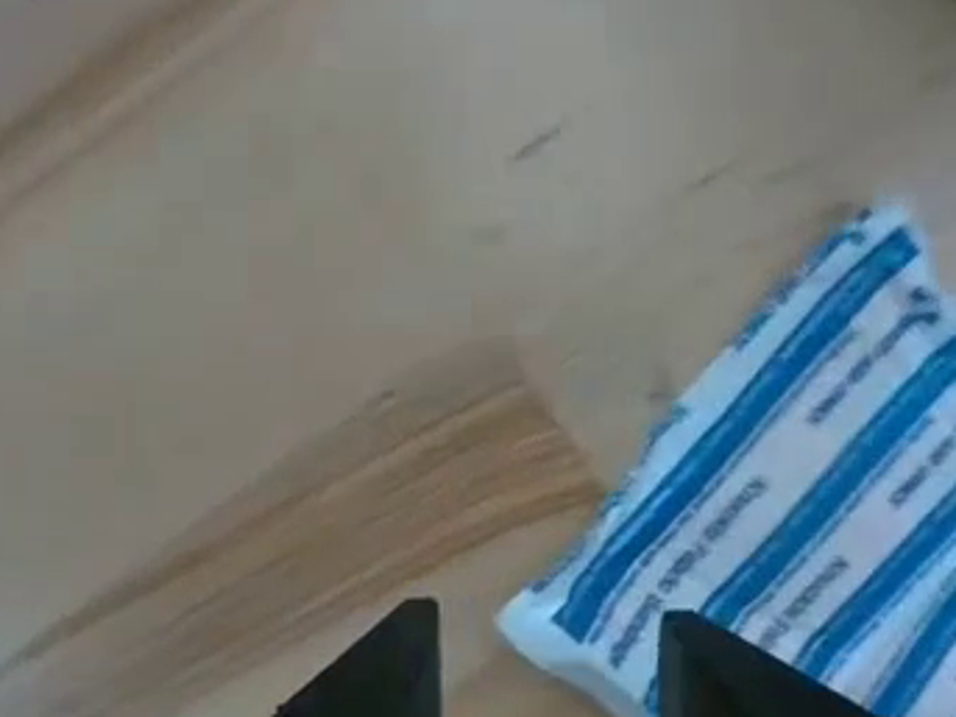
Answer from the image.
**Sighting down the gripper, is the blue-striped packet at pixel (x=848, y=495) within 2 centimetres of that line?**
No

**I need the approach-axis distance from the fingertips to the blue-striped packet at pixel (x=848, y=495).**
35 millimetres

